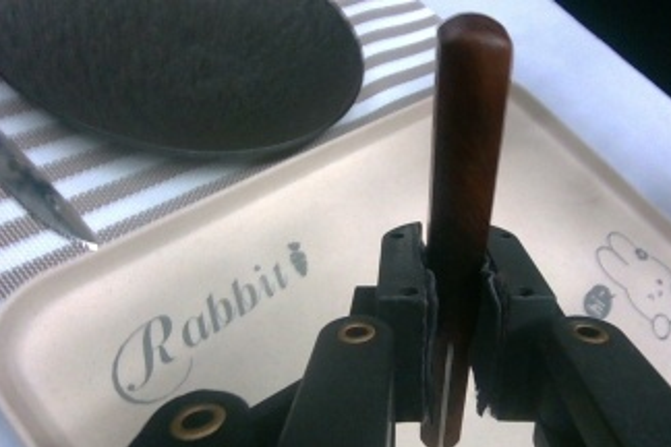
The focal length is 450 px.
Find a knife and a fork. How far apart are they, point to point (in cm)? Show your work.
Knife: at (27, 187), depth ~ 20.3 cm
Fork: at (469, 145), depth ~ 7.7 cm
Gap in the image plane ~ 18.2 cm
Depth gap = 20.3 - 7.7 = 12.6 cm
Straight-line distance = sqrt(gap in the image plane**2 + depth gap**2) = sqrt(18.2**2 + 12.6**2) = 22.1 cm
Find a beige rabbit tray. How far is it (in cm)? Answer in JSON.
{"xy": [276, 257], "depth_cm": 22.8}
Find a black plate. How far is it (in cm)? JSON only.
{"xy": [172, 71], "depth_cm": 25.9}
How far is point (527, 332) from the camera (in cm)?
7.8
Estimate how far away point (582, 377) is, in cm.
6.1
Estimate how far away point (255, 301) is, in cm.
21.3
